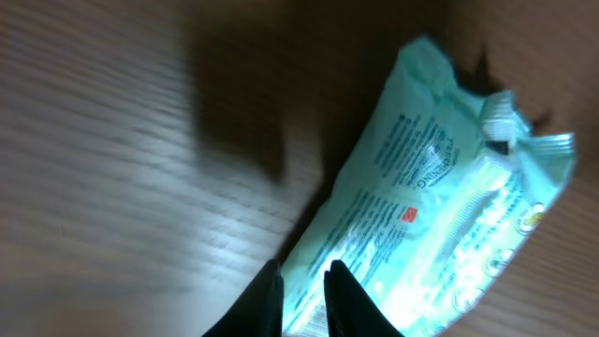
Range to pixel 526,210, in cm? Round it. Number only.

11

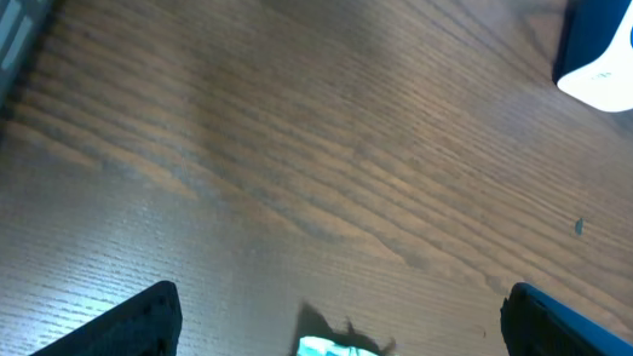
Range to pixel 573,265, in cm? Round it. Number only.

36

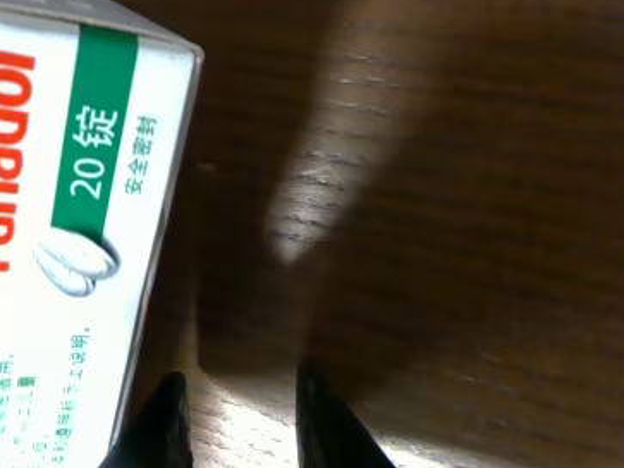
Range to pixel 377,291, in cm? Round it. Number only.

9

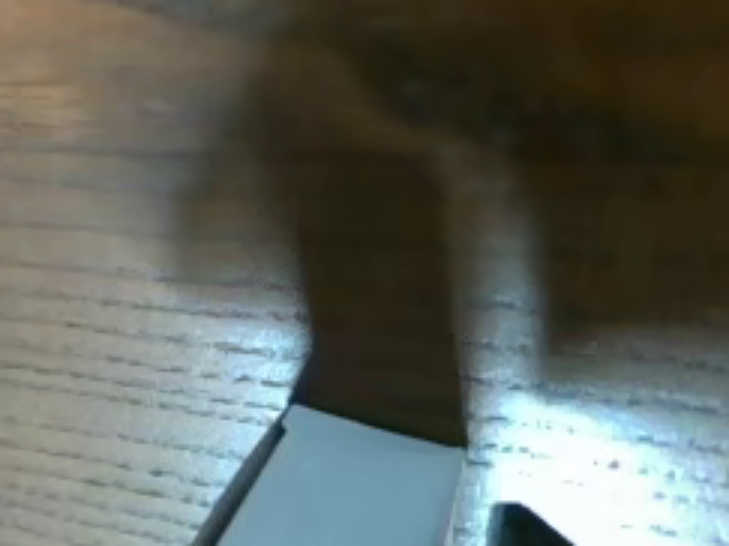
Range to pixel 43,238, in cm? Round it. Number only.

13

